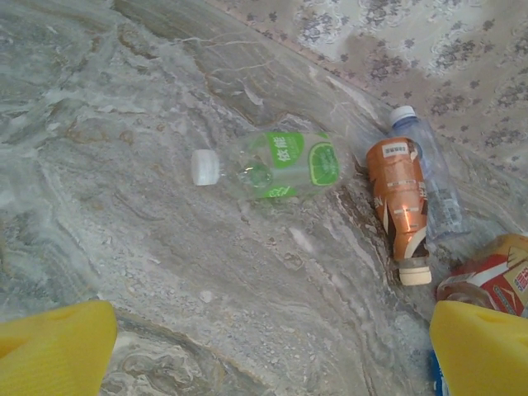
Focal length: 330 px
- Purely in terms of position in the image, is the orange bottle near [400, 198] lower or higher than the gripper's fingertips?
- The orange bottle near [400, 198] is higher in the image.
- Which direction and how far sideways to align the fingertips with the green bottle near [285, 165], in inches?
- Looks like 0.5in to the right.
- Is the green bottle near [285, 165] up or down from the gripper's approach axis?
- Move the gripper down.
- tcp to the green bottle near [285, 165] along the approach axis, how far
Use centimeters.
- Approx. 21.4cm.
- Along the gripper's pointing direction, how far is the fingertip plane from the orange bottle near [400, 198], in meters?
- Around 0.252m to go.
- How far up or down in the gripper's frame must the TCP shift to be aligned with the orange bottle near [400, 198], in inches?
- The gripper should go 3.2in down.
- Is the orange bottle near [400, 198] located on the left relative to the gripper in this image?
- no
